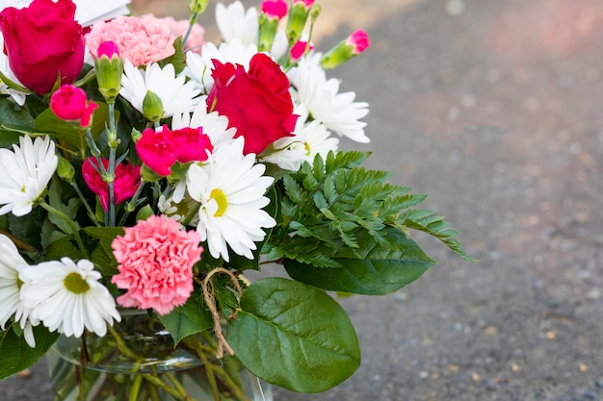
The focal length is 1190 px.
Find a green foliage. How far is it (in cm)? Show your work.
Pixel: (353, 227)
Edge pixels: (281, 206), (464, 254)
Span in the image = √((464 - 281)² + (254 - 206)²) = 189 px
Physical span ≈ 12.3 cm
Distance from the camera = focal length × physical span / span in the image = 1190 × 12.3 / 189 = 77.4 cm
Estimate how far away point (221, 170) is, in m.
0.70
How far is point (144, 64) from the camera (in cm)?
74.9
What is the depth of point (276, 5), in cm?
83.4
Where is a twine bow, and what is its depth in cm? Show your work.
Pixel: (215, 309)
Edge pixels: (217, 267), (221, 357)
Span in the image = √((221 - 217)² + (357 - 267)²) = 90 px
Physical span ≈ 5.6 cm
Distance from the camera = focal length × physical span / span in the image = 1190 × 5.6 / 90 = 74.0 cm
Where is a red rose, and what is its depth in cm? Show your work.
Pixel: (253, 101)
Edge pixels: (216, 60), (278, 138)
Span in the image = √((278 - 216)² + (138 - 60)²) = 100 px
Physical span ≈ 6.1 cm
Distance from the camera = focal length × physical span / span in the image = 1190 × 6.1 / 100 = 72.6 cm
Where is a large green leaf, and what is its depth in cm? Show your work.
Pixel: (369, 267)
Edge pixels: (292, 277), (432, 260)
Span in the image = √((432 - 292)² + (277 - 260)²) = 141 px
Physical span ≈ 9.3 cm
Distance from the camera = focal length × physical span / span in the image = 1190 × 9.3 / 141 = 78.5 cm
